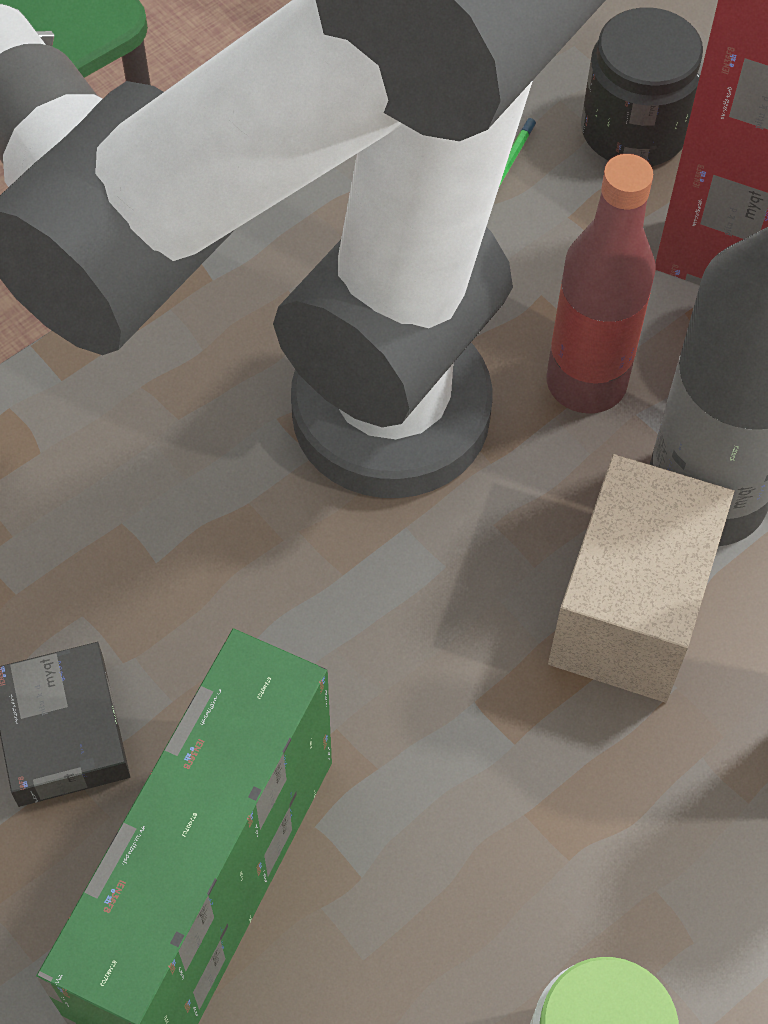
How much distance lies between the jar at x=642, y=85 and the bottle at x=604, y=294, point to point (inches)? ~9.3 inches.
Give your best guess for how wide the bottle at x=604, y=294 is. Measure in inches. ~2.3 inches.
Could you estimate how far the bottle at x=604, y=294 is from the camera (inches)? ~44.9 inches.
